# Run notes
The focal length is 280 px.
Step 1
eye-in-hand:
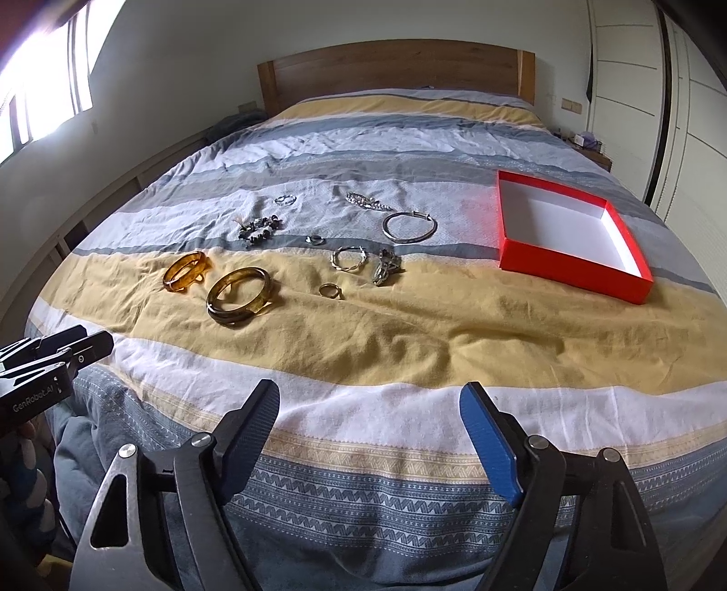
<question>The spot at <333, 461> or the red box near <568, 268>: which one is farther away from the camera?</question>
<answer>the red box near <568, 268></answer>
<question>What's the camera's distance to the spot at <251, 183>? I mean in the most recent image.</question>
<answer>53 cm</answer>
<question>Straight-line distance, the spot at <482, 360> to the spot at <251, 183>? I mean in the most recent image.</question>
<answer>58 cm</answer>
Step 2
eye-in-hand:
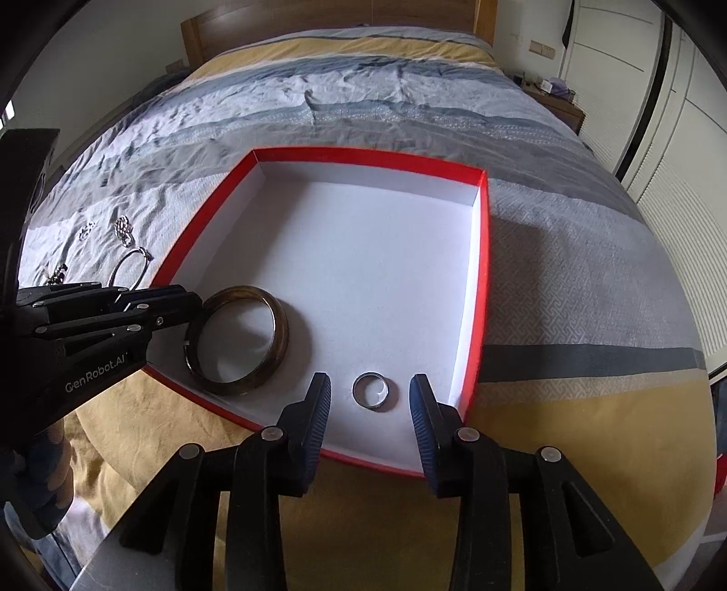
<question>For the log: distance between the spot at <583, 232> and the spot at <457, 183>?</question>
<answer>14 cm</answer>
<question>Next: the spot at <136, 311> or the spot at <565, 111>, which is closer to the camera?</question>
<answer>the spot at <136, 311></answer>
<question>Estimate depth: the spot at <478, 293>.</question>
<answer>14 cm</answer>
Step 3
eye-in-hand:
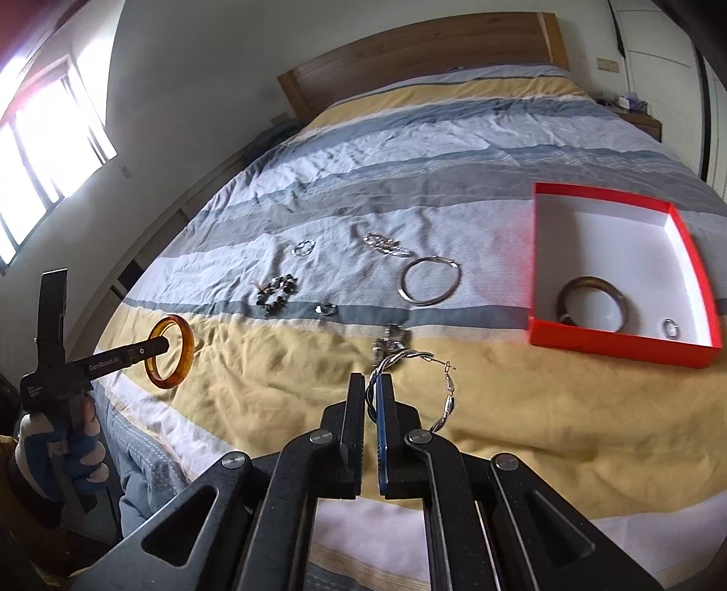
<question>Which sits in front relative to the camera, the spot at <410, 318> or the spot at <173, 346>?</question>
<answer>the spot at <410, 318></answer>
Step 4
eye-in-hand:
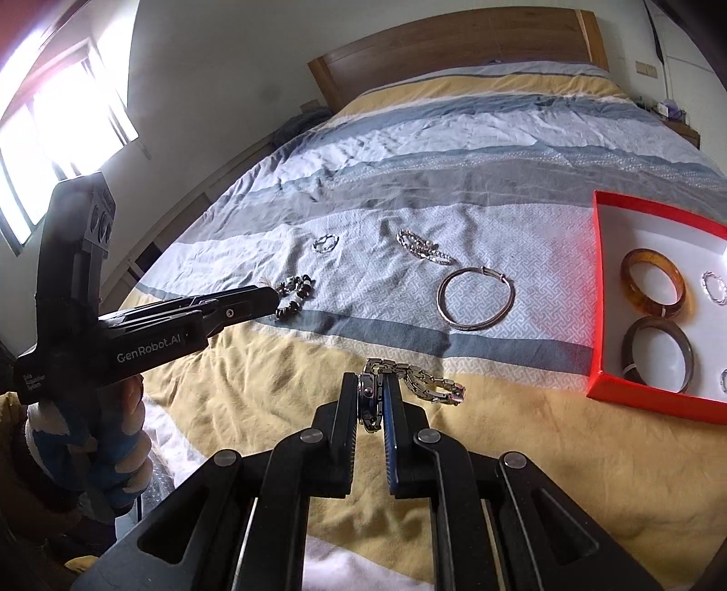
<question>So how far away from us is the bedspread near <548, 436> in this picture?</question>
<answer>14 cm</answer>
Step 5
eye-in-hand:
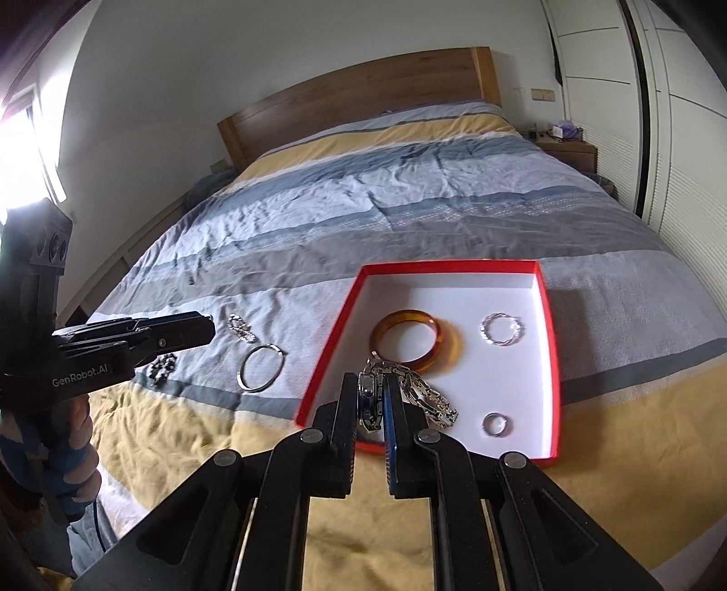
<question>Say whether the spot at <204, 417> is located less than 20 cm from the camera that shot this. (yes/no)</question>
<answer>no</answer>
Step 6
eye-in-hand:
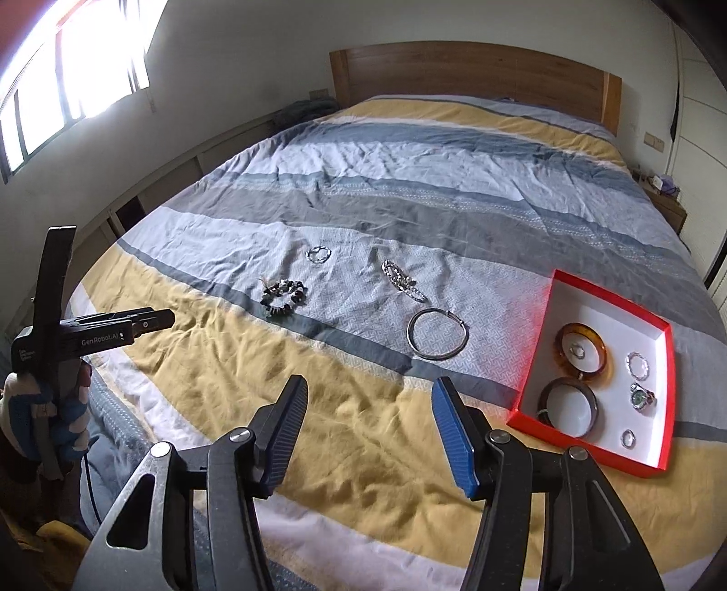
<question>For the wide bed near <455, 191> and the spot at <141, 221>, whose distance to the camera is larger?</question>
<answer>the spot at <141, 221></answer>
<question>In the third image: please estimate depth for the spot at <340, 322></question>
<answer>30 cm</answer>
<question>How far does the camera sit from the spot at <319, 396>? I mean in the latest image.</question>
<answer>28 cm</answer>
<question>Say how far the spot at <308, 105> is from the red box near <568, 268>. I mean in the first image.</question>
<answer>161 cm</answer>
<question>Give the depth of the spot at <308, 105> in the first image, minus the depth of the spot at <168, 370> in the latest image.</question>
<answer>94 cm</answer>
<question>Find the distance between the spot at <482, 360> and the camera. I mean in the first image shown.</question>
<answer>21 cm</answer>
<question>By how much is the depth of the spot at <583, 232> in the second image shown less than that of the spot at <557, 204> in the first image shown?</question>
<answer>15 cm</answer>
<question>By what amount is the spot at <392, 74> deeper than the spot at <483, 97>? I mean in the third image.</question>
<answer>37 cm</answer>
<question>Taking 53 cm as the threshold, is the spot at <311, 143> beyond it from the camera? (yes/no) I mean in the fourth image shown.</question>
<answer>yes</answer>
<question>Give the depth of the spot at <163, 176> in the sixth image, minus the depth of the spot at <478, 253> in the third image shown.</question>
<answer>83 cm</answer>
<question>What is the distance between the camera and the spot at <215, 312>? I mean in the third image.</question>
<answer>42 cm</answer>
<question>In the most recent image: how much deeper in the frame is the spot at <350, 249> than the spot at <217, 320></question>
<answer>7 cm</answer>
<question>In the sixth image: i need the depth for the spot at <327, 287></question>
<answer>38 cm</answer>
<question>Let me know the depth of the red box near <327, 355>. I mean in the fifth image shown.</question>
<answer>26 cm</answer>
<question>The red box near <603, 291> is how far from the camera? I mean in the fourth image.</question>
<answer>14 cm</answer>
